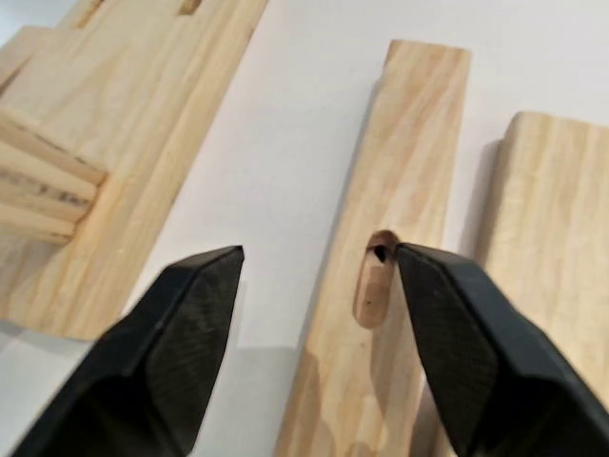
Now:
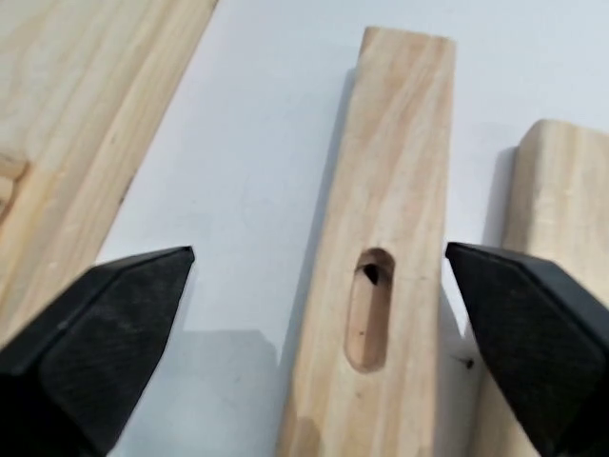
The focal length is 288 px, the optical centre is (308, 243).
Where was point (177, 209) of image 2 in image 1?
[216, 210]
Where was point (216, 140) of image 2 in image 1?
[248, 150]
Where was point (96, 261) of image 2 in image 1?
[153, 250]
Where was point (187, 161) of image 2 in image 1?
[224, 169]
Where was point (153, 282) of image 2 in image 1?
on the gripper
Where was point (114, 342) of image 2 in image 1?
on the gripper
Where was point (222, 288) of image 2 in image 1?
[252, 274]
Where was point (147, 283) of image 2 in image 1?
on the gripper
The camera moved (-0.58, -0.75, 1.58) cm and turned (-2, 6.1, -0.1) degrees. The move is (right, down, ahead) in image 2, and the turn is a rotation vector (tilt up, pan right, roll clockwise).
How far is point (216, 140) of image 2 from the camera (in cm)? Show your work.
Match in image 1: (248, 150)
Lens distortion: small
Corrected for the turn = (248, 150) rotated by (2, -6.1, 0.1) degrees = (214, 136)
Parallax in y = 136 − 140 = -4 px, too small to triangulate
Estimated depth ≈ 13.2 cm
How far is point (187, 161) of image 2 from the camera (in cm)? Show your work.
Match in image 1: (224, 169)
Lens distortion: small
Corrected for the turn = (224, 169) rotated by (2, -6.1, 0.1) degrees = (189, 155)
Parallax in y = 155 − 161 = -6 px, too small to triangulate
Estimated depth ≈ 12.9 cm
